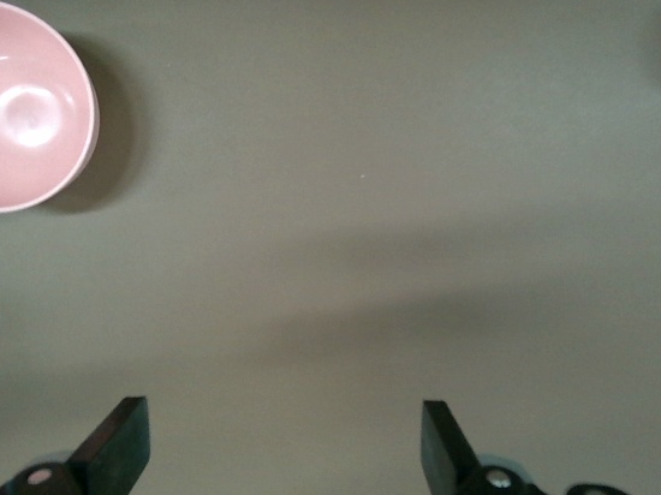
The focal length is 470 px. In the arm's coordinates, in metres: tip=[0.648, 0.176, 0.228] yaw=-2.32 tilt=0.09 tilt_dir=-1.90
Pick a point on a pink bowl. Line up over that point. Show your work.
Pink bowl: pixel (13, 96)
Going straight down, the gripper lands at: (283, 292)
Error right in the image ≈ -0.198 m
Error up in the image ≈ 0.157 m
Image right, in the arm's axes = (cos(yaw), sin(yaw)) = (cos(-2.32), sin(-2.32)) = (-0.681, -0.732)
Image up, in the arm's axes = (-sin(yaw), cos(yaw)) = (0.732, -0.681)
Move = error right × image right + error up × image up = -0.198 × (-0.681, -0.732) + 0.157 × (0.732, -0.681) = (0.250, 0.038) m
Goal = tip + move = (0.648, 0.176) + (0.250, 0.038) = (0.898, 0.214) m
Length of the move = √(0.250² + 0.038²) = 0.253 m
Lined up already (within 0.02 m)? 0.253 ≥ 0.02, so no
